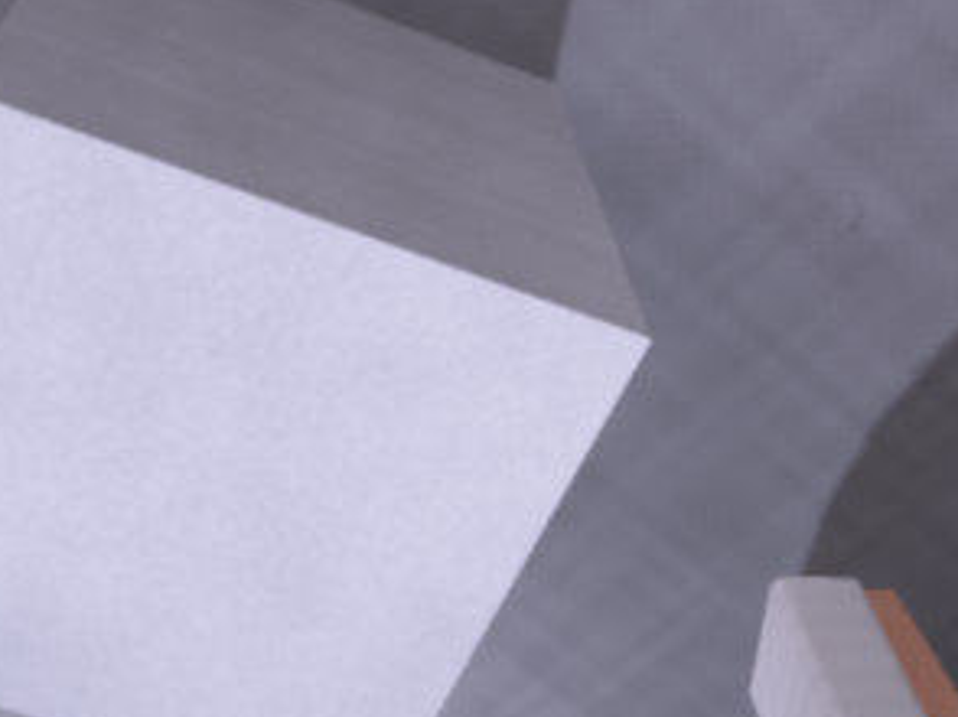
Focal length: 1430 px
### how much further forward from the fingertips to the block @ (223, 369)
1.3 cm

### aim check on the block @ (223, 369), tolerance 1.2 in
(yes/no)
yes

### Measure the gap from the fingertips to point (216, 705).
2.3 cm

